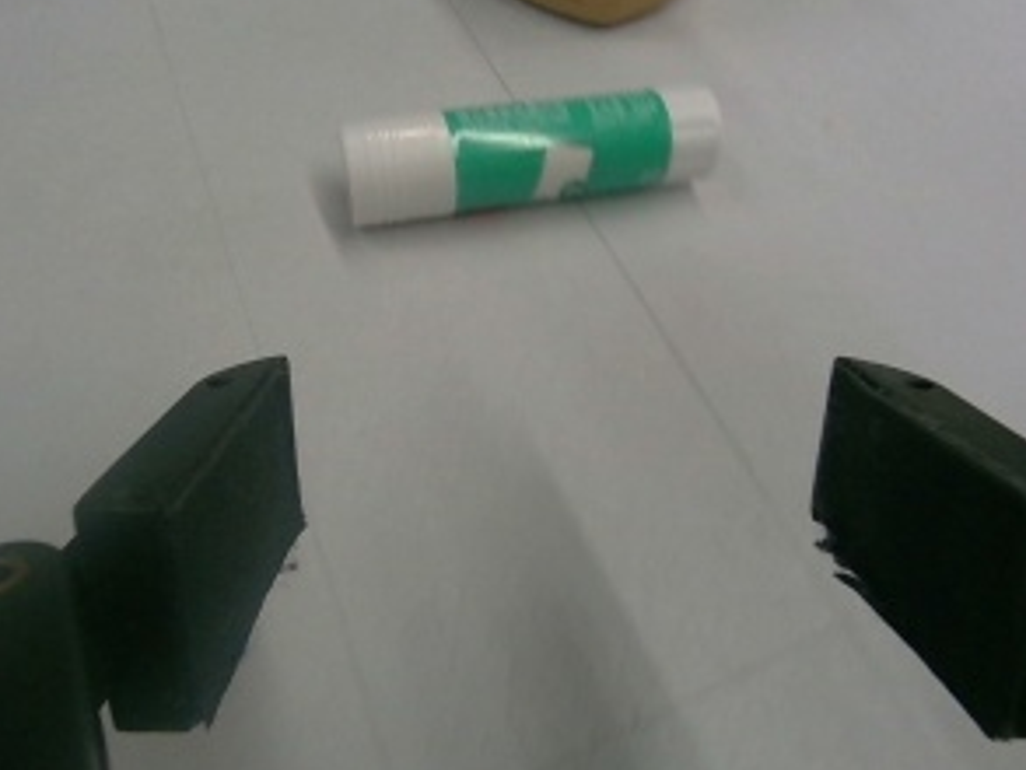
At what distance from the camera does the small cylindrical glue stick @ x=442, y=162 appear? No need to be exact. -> 18 cm
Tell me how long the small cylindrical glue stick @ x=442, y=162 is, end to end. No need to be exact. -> 9 cm
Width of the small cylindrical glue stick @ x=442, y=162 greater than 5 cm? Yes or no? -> No
